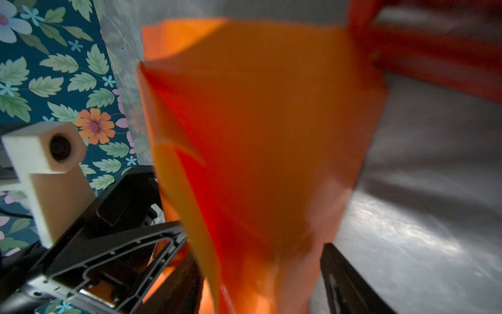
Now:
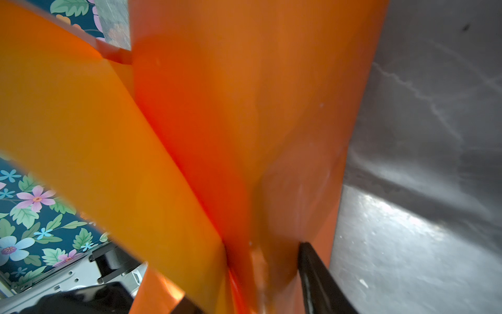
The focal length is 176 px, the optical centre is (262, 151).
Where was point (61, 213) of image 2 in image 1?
hidden
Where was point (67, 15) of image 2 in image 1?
[99, 107]
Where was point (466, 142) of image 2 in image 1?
[364, 182]
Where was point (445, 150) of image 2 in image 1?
[356, 188]
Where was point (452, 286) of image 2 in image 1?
[399, 294]
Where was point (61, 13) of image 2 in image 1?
[95, 106]
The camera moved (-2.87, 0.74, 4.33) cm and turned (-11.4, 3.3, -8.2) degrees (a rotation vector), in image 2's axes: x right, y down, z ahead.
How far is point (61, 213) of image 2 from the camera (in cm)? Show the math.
Same point in image 1: hidden, so can't triangulate
Depth by eye ≈ 57.8 cm
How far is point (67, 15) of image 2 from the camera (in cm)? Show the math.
Same point in image 1: (99, 107)
Lens distortion: small, but non-square pixels can throw off triangulation
Depth by eye ≈ 44.6 cm
